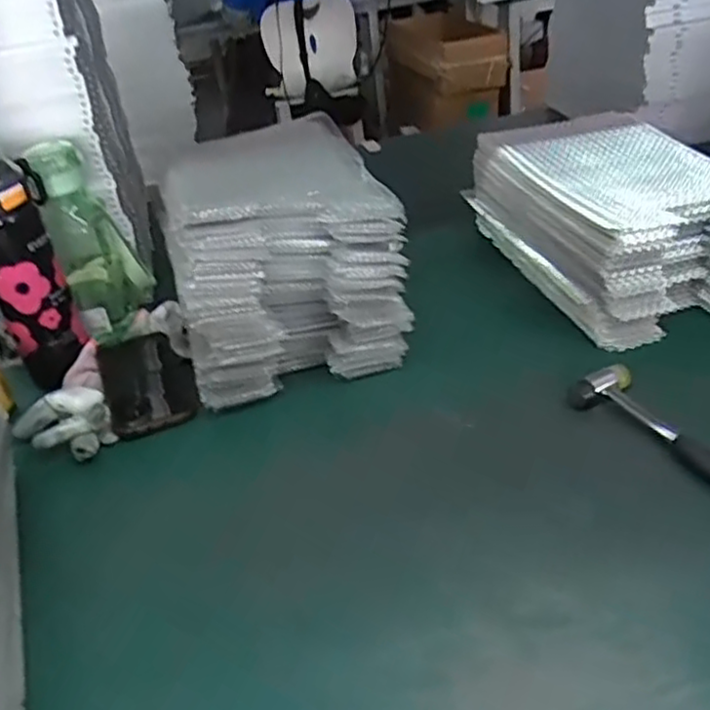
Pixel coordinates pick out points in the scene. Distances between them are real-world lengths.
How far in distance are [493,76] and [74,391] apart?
1.846 m

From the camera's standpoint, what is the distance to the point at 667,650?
455 mm

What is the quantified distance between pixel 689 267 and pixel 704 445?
22.0 centimetres

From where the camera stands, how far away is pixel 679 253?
723 millimetres

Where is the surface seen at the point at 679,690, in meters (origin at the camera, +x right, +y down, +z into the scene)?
(0.200, 0.207, 0.436)

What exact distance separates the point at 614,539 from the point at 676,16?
814 mm

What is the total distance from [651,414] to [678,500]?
98 mm

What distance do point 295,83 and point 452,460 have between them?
1.881 meters

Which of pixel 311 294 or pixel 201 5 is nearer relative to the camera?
pixel 311 294

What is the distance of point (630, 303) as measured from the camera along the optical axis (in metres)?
0.690

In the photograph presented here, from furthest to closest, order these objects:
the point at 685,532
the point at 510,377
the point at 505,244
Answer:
the point at 505,244 → the point at 510,377 → the point at 685,532

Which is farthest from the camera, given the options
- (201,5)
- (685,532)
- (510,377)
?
(201,5)

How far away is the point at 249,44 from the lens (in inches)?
88.68

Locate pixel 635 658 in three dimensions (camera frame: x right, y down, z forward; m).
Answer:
(0.180, 0.195, 0.454)

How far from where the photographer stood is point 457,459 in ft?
2.087

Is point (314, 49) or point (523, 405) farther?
point (314, 49)

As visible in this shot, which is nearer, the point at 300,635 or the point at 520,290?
the point at 300,635

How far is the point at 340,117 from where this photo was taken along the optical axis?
244.8cm

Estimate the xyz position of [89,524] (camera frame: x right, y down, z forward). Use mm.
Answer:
(-230, 146, 610)

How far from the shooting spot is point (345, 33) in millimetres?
2278

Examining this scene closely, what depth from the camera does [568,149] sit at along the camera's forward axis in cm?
85.9

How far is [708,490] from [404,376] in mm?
300

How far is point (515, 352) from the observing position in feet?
2.563
